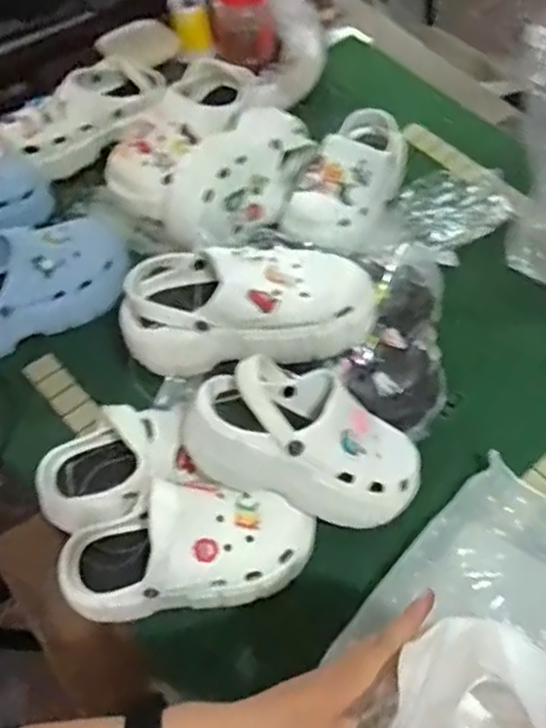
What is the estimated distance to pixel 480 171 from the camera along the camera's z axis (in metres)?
1.03

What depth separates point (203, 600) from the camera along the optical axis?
65.8 centimetres

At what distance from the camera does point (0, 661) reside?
980 millimetres

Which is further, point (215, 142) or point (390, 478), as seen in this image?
point (215, 142)

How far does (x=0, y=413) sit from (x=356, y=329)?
1.445 ft

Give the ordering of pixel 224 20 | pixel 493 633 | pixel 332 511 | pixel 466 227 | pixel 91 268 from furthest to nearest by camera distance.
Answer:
pixel 224 20, pixel 466 227, pixel 91 268, pixel 332 511, pixel 493 633

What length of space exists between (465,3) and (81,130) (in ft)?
5.05

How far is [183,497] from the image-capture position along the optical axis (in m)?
0.63

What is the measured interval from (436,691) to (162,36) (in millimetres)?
1057

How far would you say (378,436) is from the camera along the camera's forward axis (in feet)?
2.28

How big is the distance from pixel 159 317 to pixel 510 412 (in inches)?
21.89

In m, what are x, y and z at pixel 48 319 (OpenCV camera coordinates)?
(-0.269, -0.051, 0.869)

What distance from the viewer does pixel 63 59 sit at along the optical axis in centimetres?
109.6

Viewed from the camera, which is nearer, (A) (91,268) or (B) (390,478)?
(B) (390,478)

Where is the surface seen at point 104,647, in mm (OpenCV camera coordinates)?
(-171, 290, 696)

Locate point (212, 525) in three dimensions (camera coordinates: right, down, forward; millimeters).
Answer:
(-58, 155, 658)

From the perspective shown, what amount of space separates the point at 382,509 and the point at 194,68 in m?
0.66

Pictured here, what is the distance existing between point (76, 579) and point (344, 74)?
881 mm

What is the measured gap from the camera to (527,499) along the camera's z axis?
2.362ft

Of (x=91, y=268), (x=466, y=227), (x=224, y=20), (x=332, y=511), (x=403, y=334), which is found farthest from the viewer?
(x=224, y=20)

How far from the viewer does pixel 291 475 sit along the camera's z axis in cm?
63.8

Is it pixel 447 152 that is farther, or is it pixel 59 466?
pixel 447 152

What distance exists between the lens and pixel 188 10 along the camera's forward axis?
115.0cm
